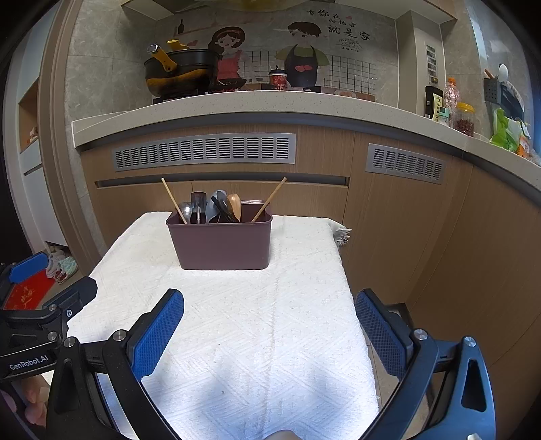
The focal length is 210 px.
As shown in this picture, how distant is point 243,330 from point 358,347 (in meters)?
0.17

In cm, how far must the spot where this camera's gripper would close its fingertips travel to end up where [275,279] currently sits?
24.9

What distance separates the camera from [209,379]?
20.8 cm

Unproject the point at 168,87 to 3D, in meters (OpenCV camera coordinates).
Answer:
(-0.367, -0.518, 0.561)

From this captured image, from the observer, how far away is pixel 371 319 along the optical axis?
0.08 metres

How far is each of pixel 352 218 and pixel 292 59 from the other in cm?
84.7

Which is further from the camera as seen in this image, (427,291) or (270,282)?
(427,291)

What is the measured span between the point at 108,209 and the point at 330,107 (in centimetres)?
82.4

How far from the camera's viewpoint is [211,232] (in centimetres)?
34.3

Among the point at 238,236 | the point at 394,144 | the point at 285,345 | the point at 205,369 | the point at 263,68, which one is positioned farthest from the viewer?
the point at 263,68

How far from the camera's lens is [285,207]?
57.9 centimetres

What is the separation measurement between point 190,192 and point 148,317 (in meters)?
0.56

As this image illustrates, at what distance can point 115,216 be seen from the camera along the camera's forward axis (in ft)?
2.11

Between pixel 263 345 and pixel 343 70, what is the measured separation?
1.16m

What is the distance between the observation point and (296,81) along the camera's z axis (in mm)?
837

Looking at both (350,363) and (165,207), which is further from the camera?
(165,207)

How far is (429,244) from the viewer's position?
23.66 inches

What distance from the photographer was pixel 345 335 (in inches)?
10.55

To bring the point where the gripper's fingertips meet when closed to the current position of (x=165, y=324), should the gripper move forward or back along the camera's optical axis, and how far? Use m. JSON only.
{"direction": "back", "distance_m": 0.047}

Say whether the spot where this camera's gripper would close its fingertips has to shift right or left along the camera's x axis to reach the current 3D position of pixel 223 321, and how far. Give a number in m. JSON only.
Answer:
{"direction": "left", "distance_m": 0.071}

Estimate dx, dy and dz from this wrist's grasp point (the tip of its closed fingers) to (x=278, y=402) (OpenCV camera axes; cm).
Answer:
(1.0, 16.9, 5.6)

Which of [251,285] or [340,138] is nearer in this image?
[251,285]

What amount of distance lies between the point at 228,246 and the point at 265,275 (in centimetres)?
8.7

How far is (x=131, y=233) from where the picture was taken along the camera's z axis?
0.48 metres

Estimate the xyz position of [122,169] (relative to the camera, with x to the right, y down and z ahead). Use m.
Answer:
(-0.485, -0.200, 0.544)

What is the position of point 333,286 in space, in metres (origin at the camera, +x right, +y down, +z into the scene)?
(0.115, 0.103, 0.354)

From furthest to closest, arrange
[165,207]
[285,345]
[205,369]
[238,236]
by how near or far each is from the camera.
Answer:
[165,207] → [238,236] → [285,345] → [205,369]
